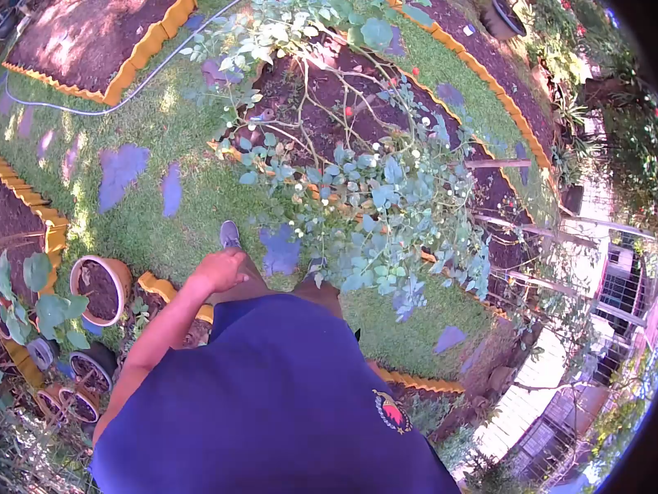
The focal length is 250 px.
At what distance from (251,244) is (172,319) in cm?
99.6

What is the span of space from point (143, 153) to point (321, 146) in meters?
1.049

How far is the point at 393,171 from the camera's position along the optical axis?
520mm

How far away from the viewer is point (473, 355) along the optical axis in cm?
222.9

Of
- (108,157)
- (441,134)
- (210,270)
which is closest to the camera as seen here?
(210,270)

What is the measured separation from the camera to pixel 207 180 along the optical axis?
1.232 metres

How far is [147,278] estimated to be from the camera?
111.1cm

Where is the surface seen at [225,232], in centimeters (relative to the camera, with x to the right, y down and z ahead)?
(-54.8, -7.8, 126.8)

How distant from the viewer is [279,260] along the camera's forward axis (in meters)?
1.384

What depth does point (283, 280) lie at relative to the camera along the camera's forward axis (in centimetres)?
143.2

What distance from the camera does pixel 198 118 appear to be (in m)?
1.173

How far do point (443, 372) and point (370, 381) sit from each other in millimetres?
2309

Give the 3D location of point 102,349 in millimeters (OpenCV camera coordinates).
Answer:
(-1604, 776, 1156)

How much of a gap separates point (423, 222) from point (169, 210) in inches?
50.16

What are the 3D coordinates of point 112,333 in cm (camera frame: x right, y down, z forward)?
(-142.8, 60.3, 115.6)

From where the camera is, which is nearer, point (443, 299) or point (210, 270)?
point (210, 270)

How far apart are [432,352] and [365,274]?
1906 millimetres

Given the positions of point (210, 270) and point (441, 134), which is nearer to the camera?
point (210, 270)

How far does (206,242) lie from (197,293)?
0.989m

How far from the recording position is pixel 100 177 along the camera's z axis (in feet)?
3.281

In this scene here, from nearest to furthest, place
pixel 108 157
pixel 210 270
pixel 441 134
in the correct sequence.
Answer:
pixel 210 270 < pixel 441 134 < pixel 108 157

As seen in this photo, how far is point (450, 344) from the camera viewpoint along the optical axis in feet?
6.549
